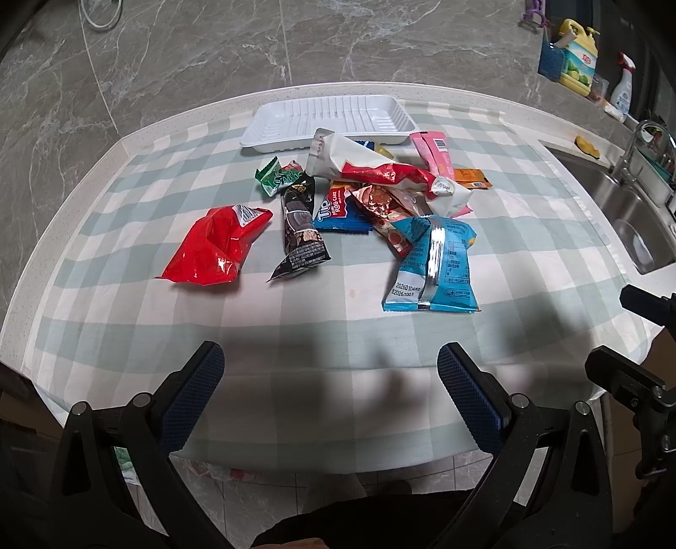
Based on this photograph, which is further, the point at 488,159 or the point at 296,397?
the point at 488,159

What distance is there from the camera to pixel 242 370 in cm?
18.7

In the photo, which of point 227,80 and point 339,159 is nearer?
point 339,159

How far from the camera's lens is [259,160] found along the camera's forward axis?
14.31 inches

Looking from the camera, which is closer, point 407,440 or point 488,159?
point 407,440

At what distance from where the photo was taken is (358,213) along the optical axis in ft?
0.83

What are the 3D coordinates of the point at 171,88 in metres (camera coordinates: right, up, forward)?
(-0.353, 0.409, 0.393)

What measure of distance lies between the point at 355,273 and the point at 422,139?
0.631ft

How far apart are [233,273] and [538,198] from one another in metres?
0.41

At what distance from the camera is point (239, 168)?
0.36 metres

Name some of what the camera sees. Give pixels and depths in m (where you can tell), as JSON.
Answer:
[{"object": "orange bar", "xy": [471, 178], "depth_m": 0.296}, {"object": "black packet", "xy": [301, 228], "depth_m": 0.216}, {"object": "white-and-red bag", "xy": [380, 168], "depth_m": 0.233}, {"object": "light blue packet", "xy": [435, 265], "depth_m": 0.183}, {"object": "red bag", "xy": [215, 247], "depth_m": 0.196}, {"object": "tap", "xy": [622, 168]}]

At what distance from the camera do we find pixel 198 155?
405 mm

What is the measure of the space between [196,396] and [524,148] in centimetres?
61.7

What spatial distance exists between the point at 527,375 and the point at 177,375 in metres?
0.24

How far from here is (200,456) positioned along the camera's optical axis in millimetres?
145

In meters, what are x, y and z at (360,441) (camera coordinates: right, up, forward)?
(0.021, -0.116, 0.152)

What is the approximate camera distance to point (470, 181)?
0.965 feet

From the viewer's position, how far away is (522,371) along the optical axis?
161 mm
